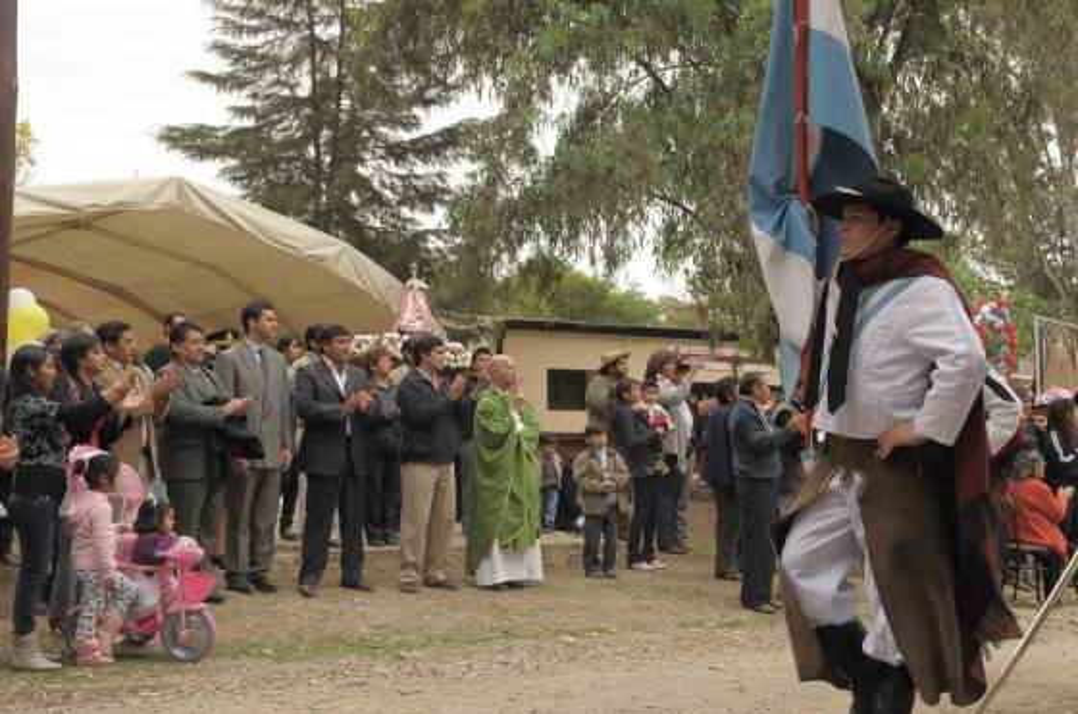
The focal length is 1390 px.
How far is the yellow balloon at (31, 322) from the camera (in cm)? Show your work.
Opposite edges: (28, 303), (28, 343)
Physical span: about 28.5 cm
Apparent span = 343 - 303 = 40 px
Depth = focal length * physical span / apparent span = 1390 * 28.5 / 40 = 990.4 cm
